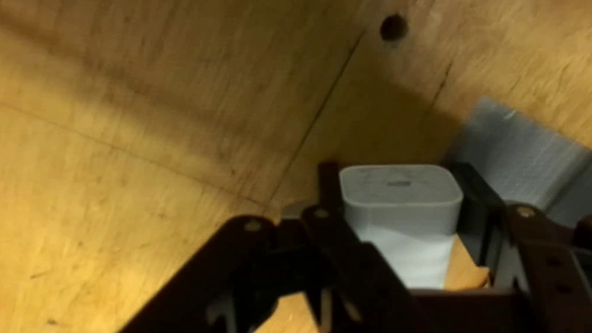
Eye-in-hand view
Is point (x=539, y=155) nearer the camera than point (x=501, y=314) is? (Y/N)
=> N
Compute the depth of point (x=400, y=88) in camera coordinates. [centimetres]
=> That's 15 cm.
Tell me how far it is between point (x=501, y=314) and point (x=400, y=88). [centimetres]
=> roughly 9 cm
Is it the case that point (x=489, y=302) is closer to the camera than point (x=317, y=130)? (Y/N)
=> Y
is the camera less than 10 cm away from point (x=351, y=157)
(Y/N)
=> N
